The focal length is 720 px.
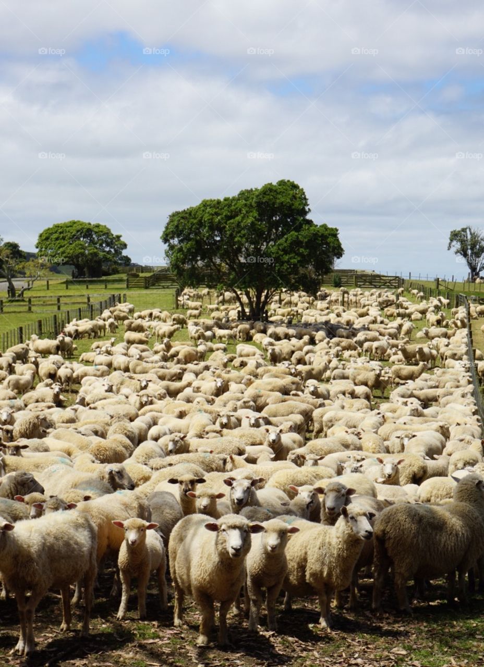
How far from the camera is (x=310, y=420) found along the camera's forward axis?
19.6m

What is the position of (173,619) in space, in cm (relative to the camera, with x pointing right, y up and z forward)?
(-79, -328, 823)

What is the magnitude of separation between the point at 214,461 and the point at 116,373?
1172 centimetres

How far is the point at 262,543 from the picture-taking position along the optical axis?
8.04 meters

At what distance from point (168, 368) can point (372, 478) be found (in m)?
15.1

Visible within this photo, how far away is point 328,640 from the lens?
765 centimetres

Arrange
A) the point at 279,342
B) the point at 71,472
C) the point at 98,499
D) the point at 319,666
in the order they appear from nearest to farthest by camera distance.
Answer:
the point at 319,666
the point at 98,499
the point at 71,472
the point at 279,342

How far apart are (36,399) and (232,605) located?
1324 cm

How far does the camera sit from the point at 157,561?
27.8 ft

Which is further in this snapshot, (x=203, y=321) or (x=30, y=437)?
(x=203, y=321)

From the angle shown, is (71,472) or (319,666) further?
(71,472)

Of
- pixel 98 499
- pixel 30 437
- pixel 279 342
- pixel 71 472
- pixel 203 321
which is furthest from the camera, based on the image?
pixel 203 321

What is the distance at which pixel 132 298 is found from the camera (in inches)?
2511

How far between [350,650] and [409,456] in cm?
598

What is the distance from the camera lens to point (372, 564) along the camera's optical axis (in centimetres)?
965

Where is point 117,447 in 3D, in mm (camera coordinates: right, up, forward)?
(-2324, -2120, 13359)

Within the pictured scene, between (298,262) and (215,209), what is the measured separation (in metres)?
6.75

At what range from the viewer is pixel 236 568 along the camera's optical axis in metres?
7.59

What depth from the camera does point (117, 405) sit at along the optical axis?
701 inches

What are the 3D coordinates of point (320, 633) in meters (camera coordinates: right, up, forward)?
(0.86, -3.28, 7.85)

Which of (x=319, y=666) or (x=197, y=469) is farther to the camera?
(x=197, y=469)

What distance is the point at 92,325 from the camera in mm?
37750

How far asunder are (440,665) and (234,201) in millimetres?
38364
